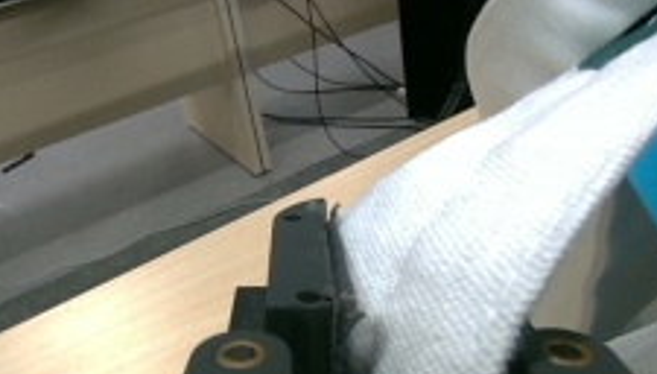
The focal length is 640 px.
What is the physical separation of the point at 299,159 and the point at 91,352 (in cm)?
169.0

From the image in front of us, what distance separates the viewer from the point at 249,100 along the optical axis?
1.950 metres

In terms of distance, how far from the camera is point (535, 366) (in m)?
0.070

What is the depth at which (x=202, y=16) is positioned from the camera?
1.744 meters

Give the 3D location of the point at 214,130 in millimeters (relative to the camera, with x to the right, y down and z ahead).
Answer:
(-405, -201, 2247)

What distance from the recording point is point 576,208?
7.5cm

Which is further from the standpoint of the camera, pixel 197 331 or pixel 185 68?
pixel 185 68

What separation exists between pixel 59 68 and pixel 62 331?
1.299 m

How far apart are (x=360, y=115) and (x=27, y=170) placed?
1272 mm

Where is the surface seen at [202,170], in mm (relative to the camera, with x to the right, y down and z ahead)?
(-440, -55, 2212)

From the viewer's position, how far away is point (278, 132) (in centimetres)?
231.1

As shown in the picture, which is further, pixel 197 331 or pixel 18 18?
pixel 18 18

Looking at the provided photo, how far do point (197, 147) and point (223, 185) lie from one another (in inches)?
13.19

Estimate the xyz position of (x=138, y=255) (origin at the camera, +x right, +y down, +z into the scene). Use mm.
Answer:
(-549, 199, 1812)

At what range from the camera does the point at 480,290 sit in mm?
75

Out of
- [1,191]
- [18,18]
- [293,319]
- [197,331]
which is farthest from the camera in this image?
[1,191]

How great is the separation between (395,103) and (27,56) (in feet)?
4.295

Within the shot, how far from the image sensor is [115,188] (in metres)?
2.174

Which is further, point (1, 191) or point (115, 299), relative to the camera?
point (1, 191)

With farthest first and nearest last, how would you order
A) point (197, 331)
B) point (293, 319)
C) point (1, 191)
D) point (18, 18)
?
point (1, 191), point (18, 18), point (197, 331), point (293, 319)

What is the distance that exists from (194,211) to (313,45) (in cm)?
64.7

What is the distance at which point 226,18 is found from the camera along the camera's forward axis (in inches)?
69.83

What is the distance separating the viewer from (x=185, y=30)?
5.690 feet
